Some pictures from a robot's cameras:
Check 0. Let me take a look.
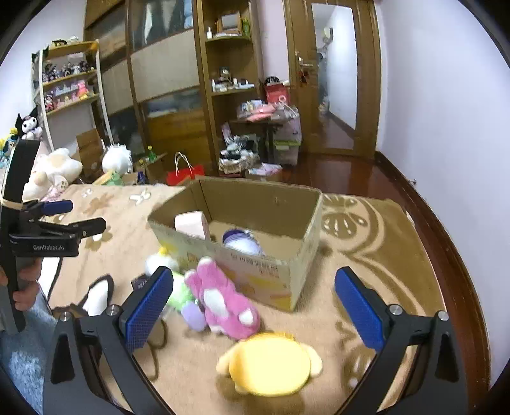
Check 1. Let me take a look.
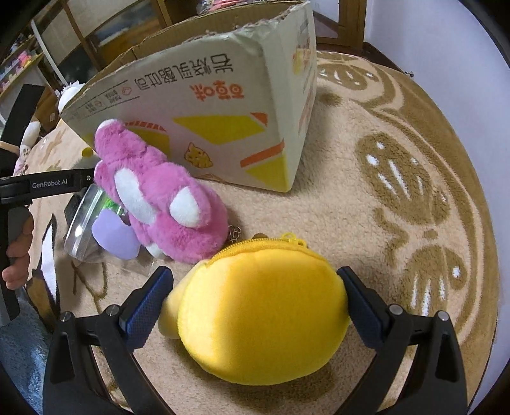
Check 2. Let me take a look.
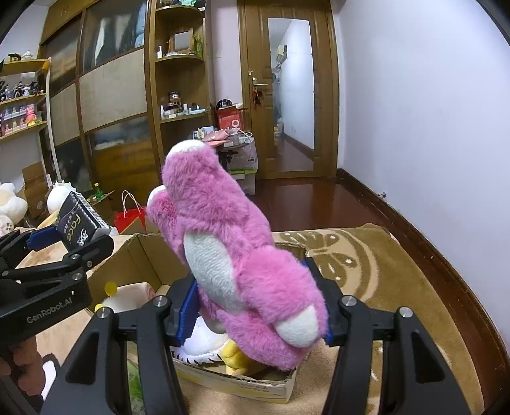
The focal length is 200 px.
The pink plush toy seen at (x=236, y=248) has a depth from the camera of 72 mm.
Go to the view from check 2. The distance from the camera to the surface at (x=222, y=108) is 1517 mm.
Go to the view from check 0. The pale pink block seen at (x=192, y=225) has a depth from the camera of 322 mm.
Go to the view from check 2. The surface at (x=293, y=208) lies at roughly 1525 mm from the camera.
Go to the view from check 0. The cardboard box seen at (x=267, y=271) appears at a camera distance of 205 mm.
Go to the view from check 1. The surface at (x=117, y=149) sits 88 mm from the camera.
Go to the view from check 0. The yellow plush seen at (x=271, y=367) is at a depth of 155 mm.
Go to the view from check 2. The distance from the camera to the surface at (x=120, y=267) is 229 mm.
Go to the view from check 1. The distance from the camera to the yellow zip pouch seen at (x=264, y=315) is 72 mm.
